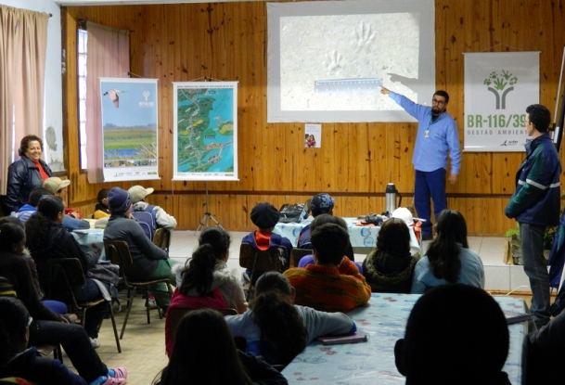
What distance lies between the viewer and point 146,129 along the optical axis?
9367mm

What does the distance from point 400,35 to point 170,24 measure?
9.11 ft

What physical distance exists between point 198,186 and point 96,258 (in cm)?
490

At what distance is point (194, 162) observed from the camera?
30.7ft

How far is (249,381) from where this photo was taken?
85.8 inches

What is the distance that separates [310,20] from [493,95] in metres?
2.27

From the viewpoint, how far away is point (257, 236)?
520 cm

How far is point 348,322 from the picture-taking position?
3045 mm

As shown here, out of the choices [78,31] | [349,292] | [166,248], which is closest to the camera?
[349,292]

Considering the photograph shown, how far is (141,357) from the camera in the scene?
4945mm

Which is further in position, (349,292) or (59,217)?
(59,217)

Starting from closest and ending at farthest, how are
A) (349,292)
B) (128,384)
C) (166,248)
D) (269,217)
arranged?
(349,292) → (128,384) → (269,217) → (166,248)

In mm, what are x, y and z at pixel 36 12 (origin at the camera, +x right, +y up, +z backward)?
(-2453, 1796, -7957)

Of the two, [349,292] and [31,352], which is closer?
[31,352]

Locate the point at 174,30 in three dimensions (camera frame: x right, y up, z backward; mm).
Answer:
(-1306, 1970, -9680)

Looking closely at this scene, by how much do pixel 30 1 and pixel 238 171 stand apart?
10.1 feet

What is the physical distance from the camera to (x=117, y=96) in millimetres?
9078

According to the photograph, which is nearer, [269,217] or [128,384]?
[128,384]

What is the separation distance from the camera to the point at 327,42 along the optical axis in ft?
30.7

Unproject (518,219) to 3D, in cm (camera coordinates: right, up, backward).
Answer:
(159, -18, -537)

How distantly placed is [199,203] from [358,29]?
9.31ft

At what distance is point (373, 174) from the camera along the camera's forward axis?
9305 millimetres

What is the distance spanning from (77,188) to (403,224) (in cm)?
549
